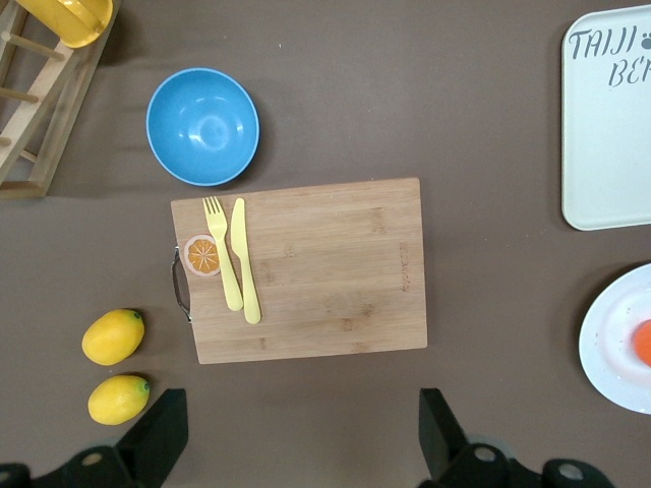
Find the depth of pixel 244,266. (in cm)
=> about 53.6 centimeters
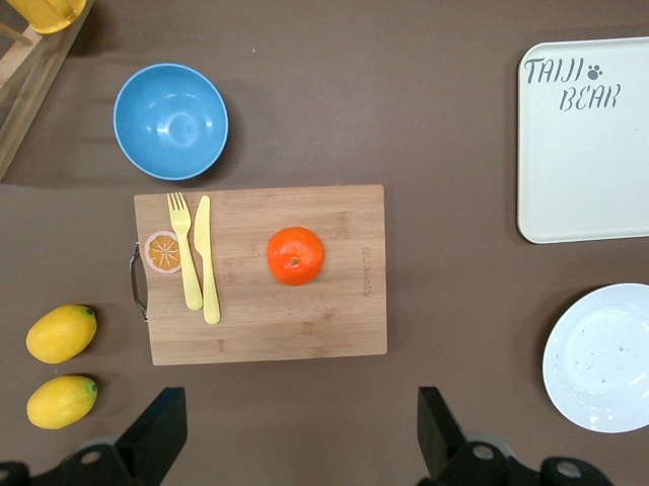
Find the depth of pixel 508,153. (in cm)
=> about 53.6 centimeters
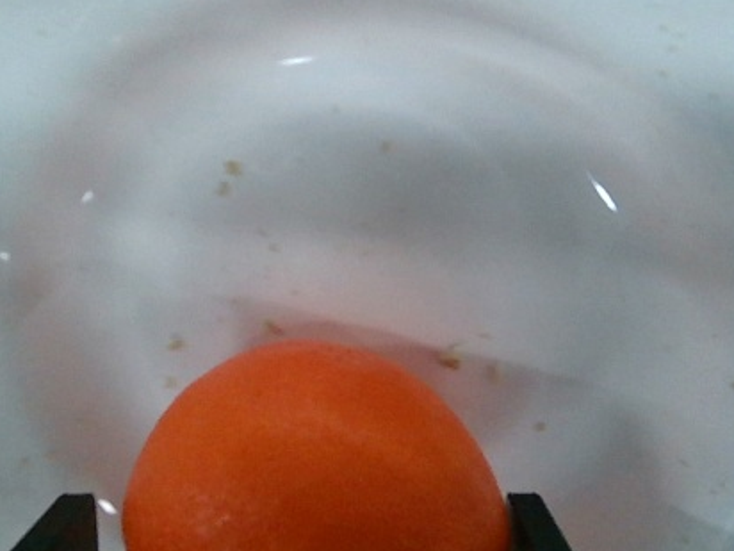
Find the depth of pixel 685,97. (in cm)
=> about 13.2 centimeters
